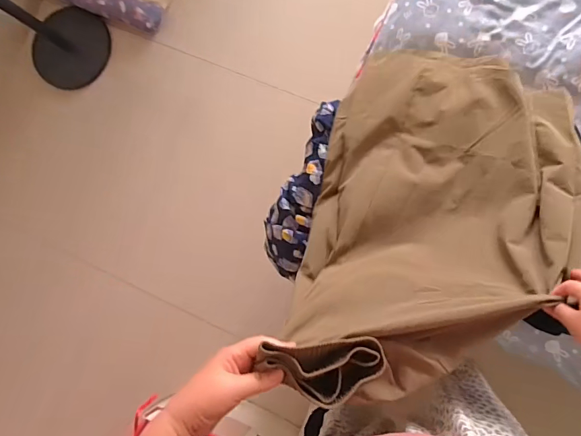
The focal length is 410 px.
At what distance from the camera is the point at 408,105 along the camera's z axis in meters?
0.74

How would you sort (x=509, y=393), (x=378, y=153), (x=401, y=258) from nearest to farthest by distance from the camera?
(x=401, y=258), (x=378, y=153), (x=509, y=393)

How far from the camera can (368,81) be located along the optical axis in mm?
774

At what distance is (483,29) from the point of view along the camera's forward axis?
0.75m

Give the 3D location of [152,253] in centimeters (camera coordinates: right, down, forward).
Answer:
(-57.8, 15.0, 179.9)

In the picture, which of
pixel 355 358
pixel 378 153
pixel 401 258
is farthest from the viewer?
pixel 378 153

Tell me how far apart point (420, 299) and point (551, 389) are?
0.94 metres

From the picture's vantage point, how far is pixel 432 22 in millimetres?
774

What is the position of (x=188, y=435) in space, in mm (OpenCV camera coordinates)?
(-96, 210, 402)

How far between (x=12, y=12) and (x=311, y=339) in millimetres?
1449

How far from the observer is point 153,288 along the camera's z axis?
1.83 metres

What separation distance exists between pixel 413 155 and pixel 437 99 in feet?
0.38

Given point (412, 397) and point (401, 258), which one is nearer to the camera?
point (401, 258)

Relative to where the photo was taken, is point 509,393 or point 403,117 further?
point 509,393

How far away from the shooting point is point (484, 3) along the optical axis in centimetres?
75.7

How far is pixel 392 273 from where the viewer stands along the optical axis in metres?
0.64

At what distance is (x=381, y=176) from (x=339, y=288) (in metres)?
0.23

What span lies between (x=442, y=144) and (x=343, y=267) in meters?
0.29

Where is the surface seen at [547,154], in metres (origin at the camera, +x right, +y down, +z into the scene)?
(0.433, -0.107, 0.644)

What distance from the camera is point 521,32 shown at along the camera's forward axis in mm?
733

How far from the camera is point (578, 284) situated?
1.587 feet

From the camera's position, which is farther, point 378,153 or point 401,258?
point 378,153

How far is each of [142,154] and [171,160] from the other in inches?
4.21
